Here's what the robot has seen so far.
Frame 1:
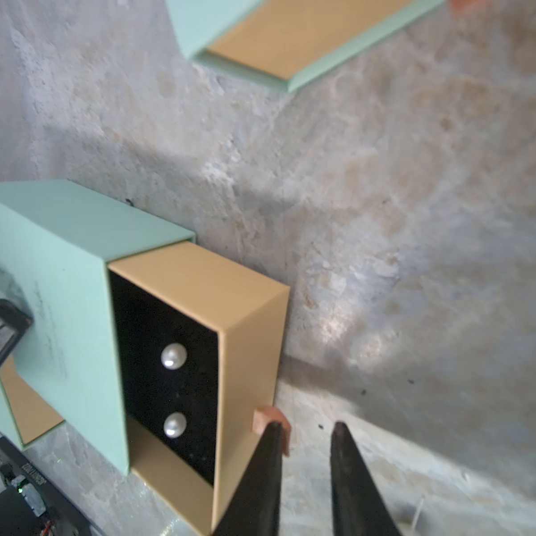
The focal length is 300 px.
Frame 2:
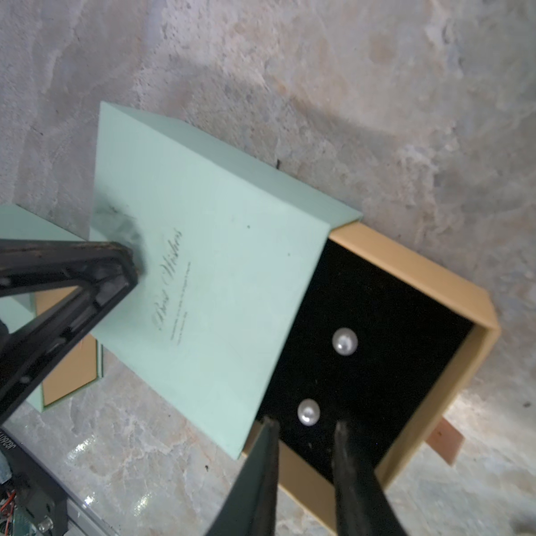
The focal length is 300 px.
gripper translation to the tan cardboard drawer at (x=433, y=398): Right by 0.03 m, then up by 0.02 m, then back by 0.00 m
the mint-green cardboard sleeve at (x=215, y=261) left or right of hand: Left
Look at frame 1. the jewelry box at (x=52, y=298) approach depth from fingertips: 0.03 m
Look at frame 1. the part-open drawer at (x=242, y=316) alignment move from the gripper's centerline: Left by 0.02 m, then up by 0.04 m
